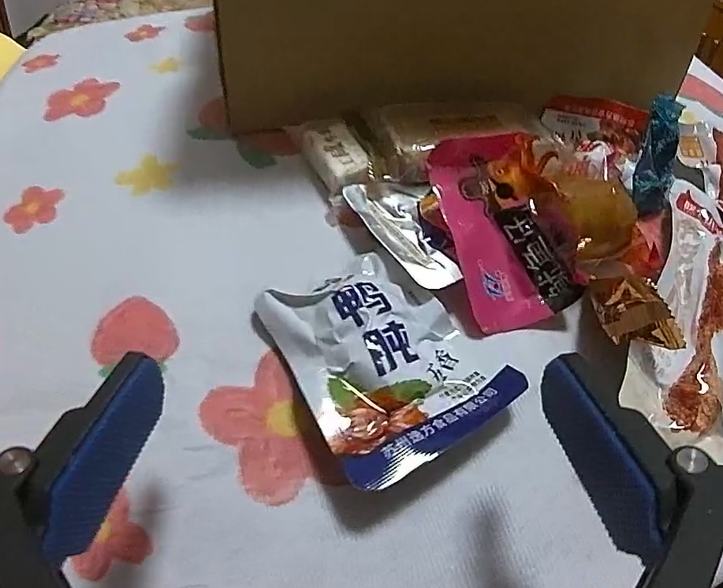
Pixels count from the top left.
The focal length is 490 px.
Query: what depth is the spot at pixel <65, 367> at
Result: 15.6 cm
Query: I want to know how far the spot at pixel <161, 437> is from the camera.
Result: 14.5 cm
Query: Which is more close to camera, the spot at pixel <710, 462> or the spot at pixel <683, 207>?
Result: the spot at pixel <710, 462>
